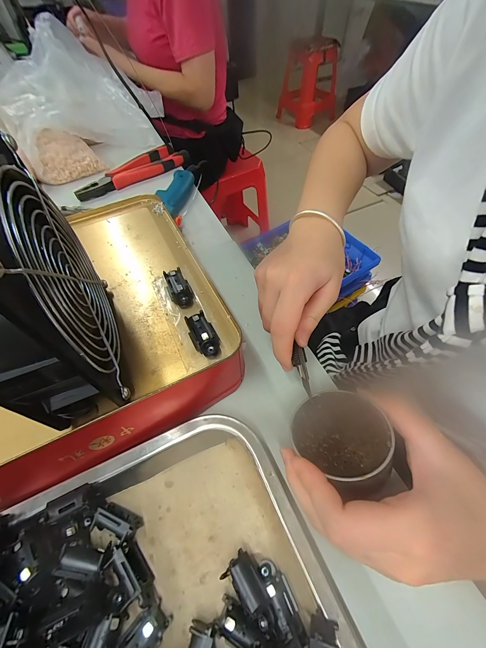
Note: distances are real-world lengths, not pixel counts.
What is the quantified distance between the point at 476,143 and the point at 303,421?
9.02 inches

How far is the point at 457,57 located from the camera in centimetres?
17.4

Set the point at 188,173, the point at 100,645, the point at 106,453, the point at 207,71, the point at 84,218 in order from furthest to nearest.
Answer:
the point at 207,71 > the point at 188,173 > the point at 84,218 > the point at 106,453 > the point at 100,645

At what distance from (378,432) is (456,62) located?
252mm

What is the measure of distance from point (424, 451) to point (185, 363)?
0.16 meters

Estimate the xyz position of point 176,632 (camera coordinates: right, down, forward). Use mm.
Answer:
(-39, 181, 154)

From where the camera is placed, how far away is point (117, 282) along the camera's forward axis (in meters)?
0.23

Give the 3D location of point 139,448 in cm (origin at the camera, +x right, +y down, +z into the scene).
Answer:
(-7.7, 9.3, 19.5)

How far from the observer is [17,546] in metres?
0.16

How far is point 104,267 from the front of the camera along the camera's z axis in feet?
0.81

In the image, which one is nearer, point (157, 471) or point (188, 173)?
point (157, 471)

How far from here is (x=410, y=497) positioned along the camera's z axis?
13.5 centimetres

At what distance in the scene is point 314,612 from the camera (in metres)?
0.14

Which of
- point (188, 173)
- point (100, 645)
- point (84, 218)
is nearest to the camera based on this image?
point (100, 645)

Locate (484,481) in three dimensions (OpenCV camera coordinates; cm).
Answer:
(14.1, 9.2, 15.3)

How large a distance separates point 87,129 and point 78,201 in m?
0.16

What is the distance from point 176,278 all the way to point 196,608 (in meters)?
0.22

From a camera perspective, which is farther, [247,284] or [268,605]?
[247,284]

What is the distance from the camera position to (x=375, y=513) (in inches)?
5.15

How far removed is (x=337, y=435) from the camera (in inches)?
6.81

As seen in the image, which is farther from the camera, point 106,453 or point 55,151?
point 55,151

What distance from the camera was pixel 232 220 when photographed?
5.017ft

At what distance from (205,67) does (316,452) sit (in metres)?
0.95
